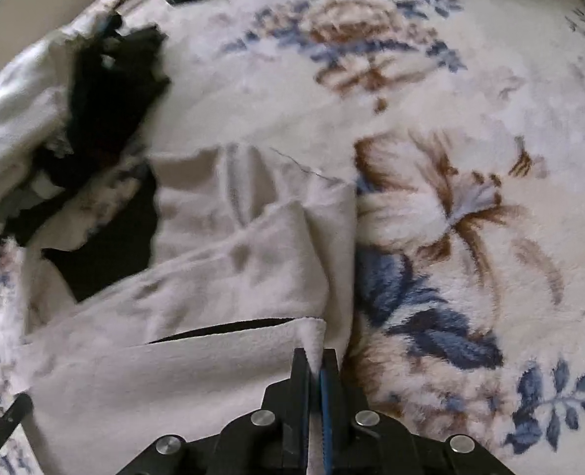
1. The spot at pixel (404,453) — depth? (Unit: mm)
55
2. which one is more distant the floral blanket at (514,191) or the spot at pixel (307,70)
spot at pixel (307,70)
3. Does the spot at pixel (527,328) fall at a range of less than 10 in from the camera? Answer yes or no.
yes
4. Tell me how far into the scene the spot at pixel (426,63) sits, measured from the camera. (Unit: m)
0.217
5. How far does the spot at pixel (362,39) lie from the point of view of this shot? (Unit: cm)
24.8
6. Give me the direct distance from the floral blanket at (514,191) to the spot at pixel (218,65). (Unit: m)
0.319
